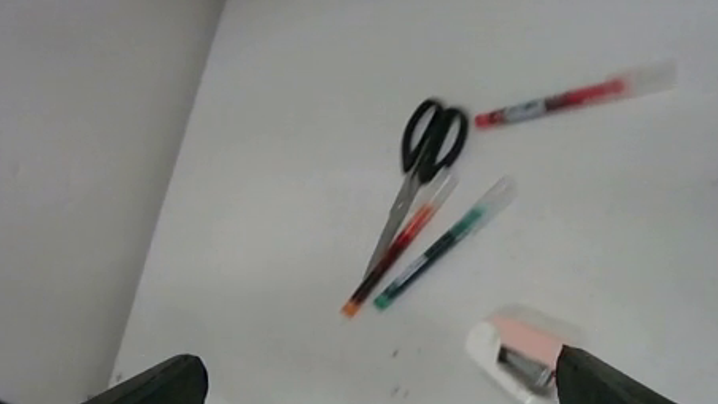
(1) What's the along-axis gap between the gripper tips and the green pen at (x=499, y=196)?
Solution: 23.5cm
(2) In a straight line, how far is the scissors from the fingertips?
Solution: 35.8cm
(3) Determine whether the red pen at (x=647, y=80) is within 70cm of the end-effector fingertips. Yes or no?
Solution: Yes
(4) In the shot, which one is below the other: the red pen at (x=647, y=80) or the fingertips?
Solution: The fingertips
